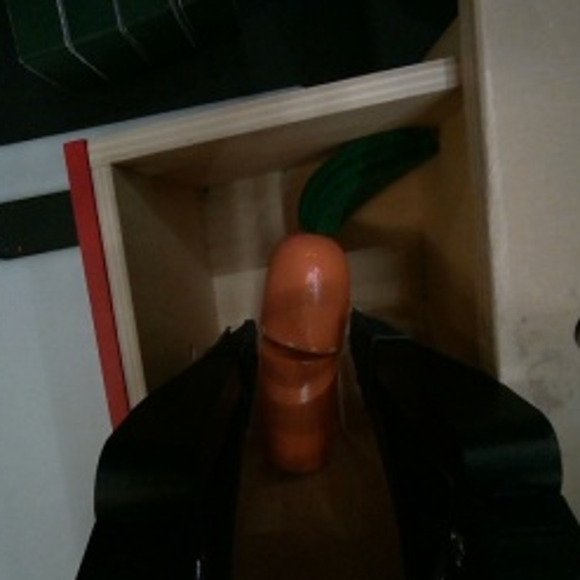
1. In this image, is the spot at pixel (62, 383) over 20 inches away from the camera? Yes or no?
no
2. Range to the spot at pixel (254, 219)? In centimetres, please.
18 centimetres
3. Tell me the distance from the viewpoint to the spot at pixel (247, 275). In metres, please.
0.18 metres
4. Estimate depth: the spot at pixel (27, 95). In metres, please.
0.19 metres
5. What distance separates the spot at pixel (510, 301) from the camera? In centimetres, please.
9 centimetres
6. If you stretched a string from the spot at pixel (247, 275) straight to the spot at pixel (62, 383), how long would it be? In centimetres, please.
11 centimetres
